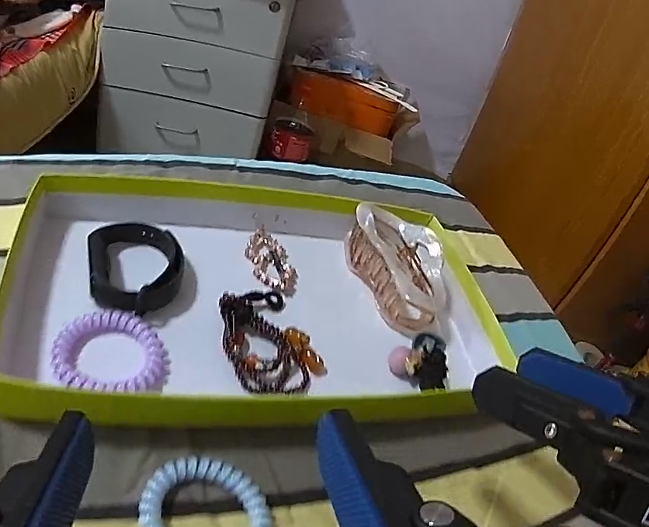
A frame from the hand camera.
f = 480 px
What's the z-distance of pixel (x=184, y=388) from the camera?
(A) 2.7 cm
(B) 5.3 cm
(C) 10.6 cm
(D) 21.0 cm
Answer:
D
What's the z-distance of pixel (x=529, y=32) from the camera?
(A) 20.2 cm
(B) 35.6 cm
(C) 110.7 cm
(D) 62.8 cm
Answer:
C
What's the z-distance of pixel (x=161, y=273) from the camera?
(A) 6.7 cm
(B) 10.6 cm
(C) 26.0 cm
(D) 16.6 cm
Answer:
C
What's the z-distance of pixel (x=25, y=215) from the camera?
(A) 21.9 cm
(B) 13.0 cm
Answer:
A
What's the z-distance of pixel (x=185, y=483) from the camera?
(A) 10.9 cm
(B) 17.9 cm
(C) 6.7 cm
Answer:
B
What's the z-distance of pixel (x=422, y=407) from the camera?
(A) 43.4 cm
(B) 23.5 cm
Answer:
B
